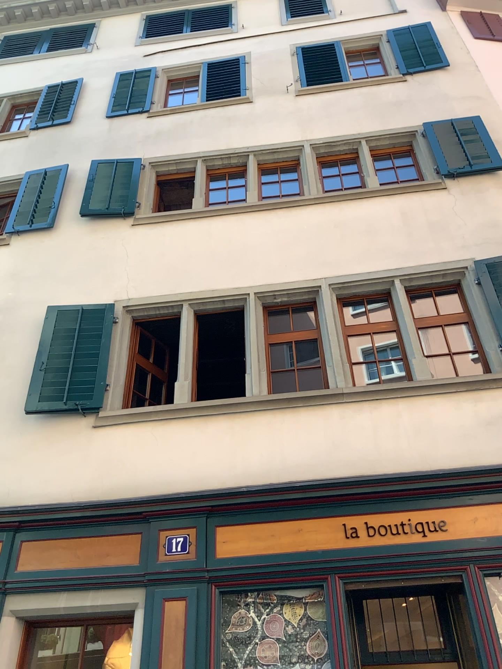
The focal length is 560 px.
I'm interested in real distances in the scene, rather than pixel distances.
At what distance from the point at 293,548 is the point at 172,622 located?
3.52ft

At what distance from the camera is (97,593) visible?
4.52 meters

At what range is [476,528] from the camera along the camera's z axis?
435 centimetres

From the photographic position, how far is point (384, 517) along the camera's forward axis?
4492mm

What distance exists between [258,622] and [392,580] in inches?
43.0

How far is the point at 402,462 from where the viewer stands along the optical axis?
4.72 meters

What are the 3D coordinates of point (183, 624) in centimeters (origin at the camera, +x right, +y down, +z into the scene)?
(-53, 224, 428)

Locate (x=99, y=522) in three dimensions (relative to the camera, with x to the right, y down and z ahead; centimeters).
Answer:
(-131, 163, 479)

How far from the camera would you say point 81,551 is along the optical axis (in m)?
4.74

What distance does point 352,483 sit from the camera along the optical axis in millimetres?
4648

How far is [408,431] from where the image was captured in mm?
4922

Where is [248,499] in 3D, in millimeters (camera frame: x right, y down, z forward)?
(-31, 1401, 4711)

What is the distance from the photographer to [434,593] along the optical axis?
4203 mm

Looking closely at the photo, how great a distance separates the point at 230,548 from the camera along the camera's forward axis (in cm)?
454
